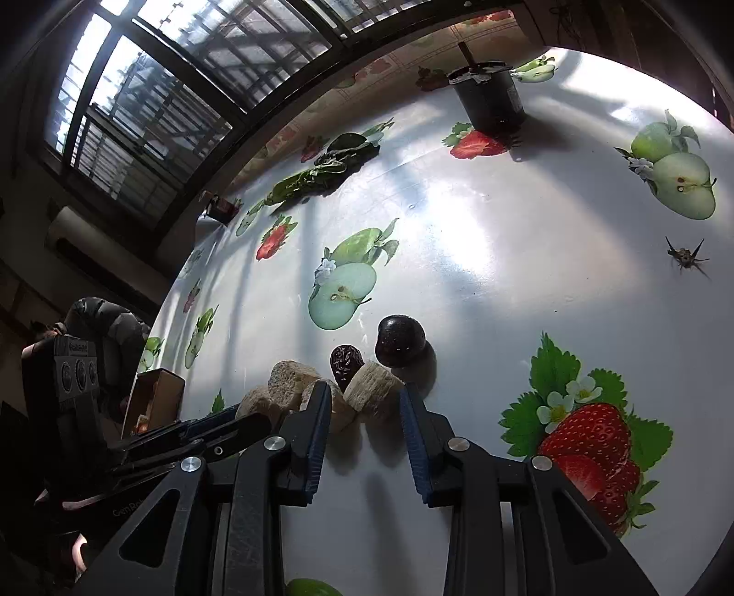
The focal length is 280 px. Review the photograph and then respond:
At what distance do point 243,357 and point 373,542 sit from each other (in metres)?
0.19

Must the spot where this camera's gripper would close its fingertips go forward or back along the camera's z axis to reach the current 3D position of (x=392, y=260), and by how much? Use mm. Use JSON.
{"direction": "forward", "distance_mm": 60}

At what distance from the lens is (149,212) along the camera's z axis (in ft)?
5.18

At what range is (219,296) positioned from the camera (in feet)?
1.19

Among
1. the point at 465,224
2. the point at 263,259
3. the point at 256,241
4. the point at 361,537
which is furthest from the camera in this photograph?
the point at 256,241

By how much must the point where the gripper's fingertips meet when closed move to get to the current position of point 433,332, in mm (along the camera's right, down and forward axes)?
(36, -29, 15)

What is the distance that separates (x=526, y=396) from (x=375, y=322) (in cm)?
9.8

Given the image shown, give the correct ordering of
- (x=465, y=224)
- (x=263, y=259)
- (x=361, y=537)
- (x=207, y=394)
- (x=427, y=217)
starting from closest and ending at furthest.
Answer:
(x=361, y=537), (x=465, y=224), (x=427, y=217), (x=207, y=394), (x=263, y=259)

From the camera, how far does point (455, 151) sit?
0.695ft

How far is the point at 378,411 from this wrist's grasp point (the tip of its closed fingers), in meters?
0.01

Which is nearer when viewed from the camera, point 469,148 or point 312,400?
point 312,400

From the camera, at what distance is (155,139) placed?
1.05 meters

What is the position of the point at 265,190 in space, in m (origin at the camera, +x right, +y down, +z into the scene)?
(-0.202, -0.264, 0.518)

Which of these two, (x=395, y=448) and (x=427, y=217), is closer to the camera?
(x=395, y=448)

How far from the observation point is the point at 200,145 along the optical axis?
116.1 cm

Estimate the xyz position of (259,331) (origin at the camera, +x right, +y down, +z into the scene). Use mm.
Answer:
(-94, 14, 246)

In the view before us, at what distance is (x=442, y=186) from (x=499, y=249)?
0.279 ft

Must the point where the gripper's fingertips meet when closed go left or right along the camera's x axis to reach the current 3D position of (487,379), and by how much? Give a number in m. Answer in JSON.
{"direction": "right", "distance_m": 0.055}

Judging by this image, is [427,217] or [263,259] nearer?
[427,217]

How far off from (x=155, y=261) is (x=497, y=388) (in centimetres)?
230.8

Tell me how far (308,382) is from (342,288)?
0.253 feet

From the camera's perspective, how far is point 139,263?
155.6cm

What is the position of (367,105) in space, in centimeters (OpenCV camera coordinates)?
(0.8, -38.2, 40.3)

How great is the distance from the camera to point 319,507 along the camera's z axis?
129 millimetres

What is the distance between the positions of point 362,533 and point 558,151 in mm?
272

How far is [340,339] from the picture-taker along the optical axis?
181 mm

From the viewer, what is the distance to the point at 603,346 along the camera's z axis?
8.7cm
